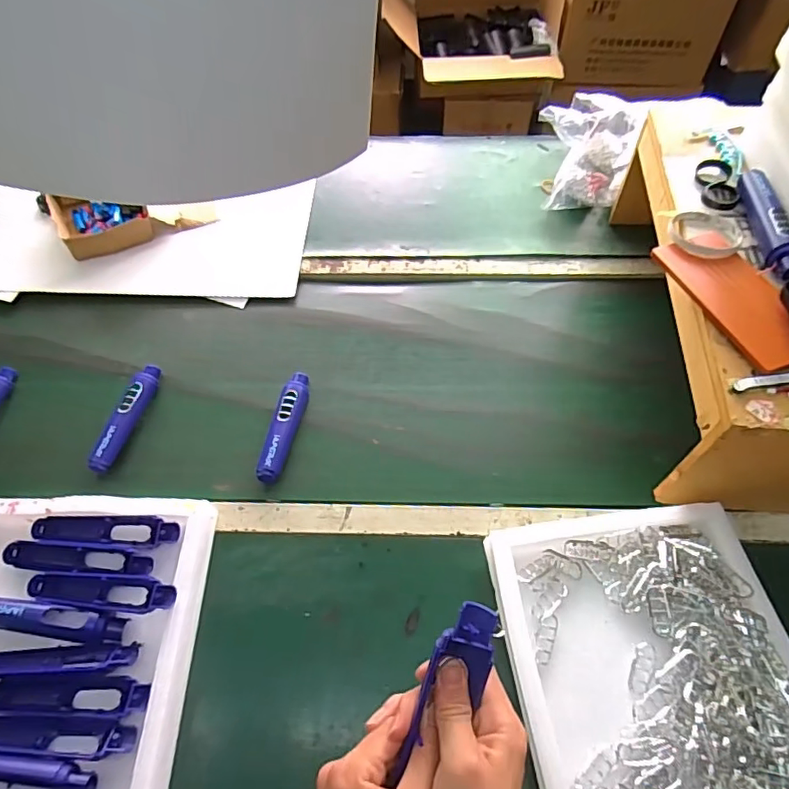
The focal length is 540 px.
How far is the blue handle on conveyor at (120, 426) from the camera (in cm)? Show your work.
Edge pixels: (156, 366), (93, 472)
Real size ~ 17.3 cm
Size in the image = sqrt((156 - 93)**2 + (472 - 366)**2) = 123 px
Depth = focal length * real size / size in the image = 540 * 17.3 / 123 = 76.0 cm
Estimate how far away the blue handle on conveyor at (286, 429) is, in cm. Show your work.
Edge pixels: (303, 373), (262, 484)
Real size ~ 16.5 cm
Size in the image = sqrt((303 - 262)**2 + (484 - 373)**2) = 118 px
Depth = focal length * real size / size in the image = 540 * 16.5 / 118 = 75.5 cm
